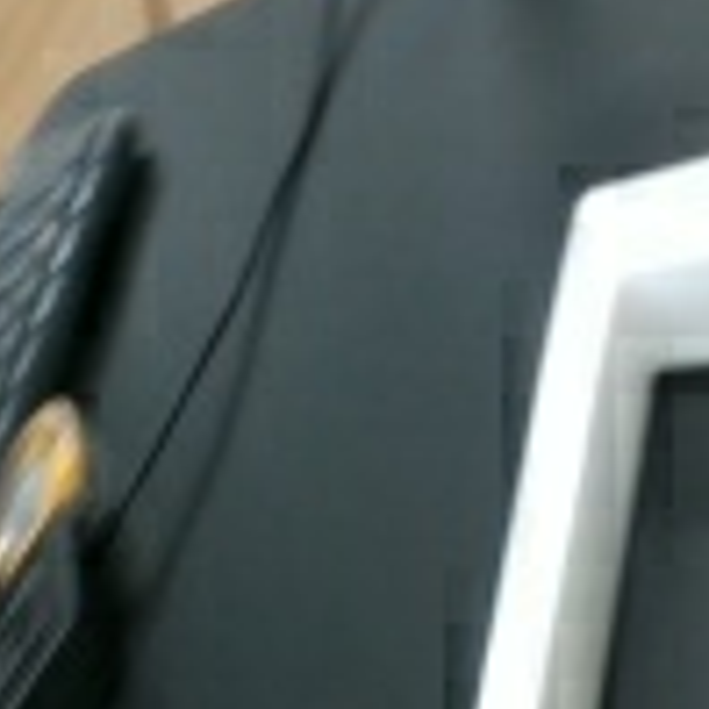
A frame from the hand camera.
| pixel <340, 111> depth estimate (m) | 0.559 |
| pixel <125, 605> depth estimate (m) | 0.520 |
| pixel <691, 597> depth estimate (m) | 0.339 |
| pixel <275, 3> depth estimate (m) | 0.636 |
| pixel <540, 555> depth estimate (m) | 0.339 |
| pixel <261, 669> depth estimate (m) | 0.447 |
